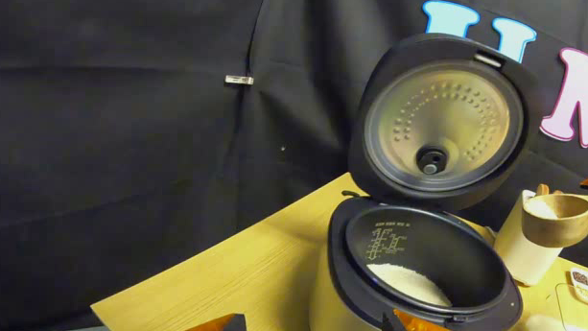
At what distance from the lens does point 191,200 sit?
0.97 meters

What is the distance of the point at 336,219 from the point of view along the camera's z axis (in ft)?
1.15

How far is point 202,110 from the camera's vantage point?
886 mm

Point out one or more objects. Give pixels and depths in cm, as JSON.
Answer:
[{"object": "rice cooker", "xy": [415, 283], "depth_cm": 37.7}]

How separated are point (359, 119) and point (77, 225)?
72.7cm

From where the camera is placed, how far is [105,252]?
71.9cm

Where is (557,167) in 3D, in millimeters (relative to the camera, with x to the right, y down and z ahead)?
(719, -4, 611)

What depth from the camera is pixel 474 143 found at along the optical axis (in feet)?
1.13

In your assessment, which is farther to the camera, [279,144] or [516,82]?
[279,144]

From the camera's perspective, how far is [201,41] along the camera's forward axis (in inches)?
30.76

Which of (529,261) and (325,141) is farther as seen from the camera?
(325,141)

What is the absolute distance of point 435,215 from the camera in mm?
381

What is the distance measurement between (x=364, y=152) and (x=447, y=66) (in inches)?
6.11

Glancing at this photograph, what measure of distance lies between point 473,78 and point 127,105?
722 millimetres

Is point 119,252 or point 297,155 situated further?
point 297,155

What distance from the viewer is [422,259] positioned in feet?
1.31

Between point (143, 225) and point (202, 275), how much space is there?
0.52 metres

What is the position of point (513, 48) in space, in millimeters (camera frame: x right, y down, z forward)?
(584, -374, 617)
